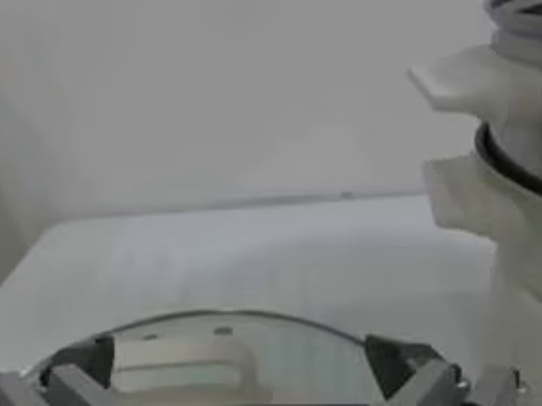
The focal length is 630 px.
depth reading for point <453, 119>: 655mm
point <83, 10> depth value: 619mm
Euclidean distance point <184, 101> to point <83, 10>: 138mm
Distance (point <319, 344>, point <371, 134>): 293mm
Distance (point <453, 119>, point <539, 250>): 383mm
lens-to-point <184, 101> distance: 651mm
